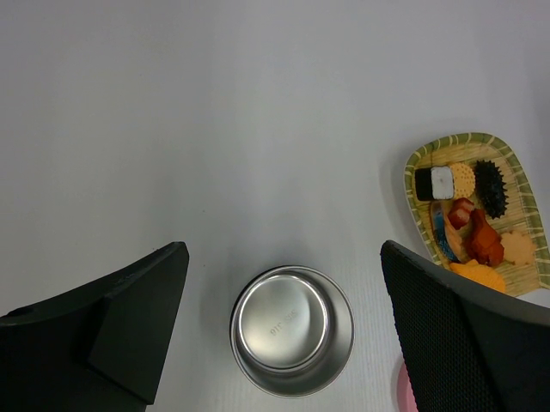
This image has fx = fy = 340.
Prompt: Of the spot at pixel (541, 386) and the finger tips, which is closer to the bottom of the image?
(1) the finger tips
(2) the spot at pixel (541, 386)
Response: 2

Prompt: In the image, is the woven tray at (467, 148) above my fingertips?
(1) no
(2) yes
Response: 2

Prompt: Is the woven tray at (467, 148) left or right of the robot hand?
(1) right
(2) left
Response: 1

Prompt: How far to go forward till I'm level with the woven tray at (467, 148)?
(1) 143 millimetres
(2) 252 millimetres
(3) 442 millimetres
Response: 2

